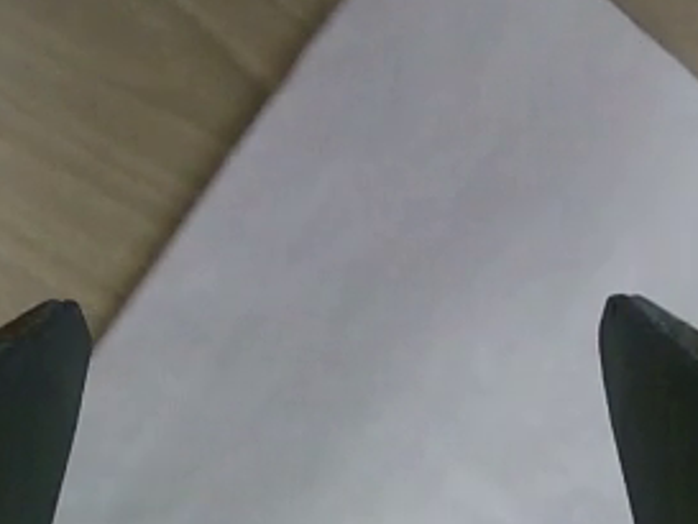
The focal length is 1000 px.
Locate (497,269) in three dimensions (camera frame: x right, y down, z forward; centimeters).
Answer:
(3.3, 0.1, 22.7)

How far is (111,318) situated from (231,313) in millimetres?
26

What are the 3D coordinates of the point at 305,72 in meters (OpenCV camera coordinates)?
(-0.009, -0.041, 0.212)

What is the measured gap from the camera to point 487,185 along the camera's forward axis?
0.22m

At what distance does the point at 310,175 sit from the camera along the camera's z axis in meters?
0.22

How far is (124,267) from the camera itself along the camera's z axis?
0.22 meters

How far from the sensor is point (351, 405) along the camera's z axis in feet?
0.76

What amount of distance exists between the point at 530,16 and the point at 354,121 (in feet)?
0.15

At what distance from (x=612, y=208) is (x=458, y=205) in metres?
0.04

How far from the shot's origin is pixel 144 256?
0.715 feet

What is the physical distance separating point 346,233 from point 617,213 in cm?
6.2

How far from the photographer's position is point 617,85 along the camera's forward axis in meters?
0.22

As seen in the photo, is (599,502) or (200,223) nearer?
(200,223)

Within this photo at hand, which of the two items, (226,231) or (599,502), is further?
(599,502)

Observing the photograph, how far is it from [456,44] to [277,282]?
0.214 ft

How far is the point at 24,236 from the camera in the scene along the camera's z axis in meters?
0.21

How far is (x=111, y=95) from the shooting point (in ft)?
0.69

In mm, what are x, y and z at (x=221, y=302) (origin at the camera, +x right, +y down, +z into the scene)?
(-28, 8, 222)

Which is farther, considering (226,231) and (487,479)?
(487,479)

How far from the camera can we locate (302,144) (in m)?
0.21

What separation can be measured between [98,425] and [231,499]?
0.114 ft
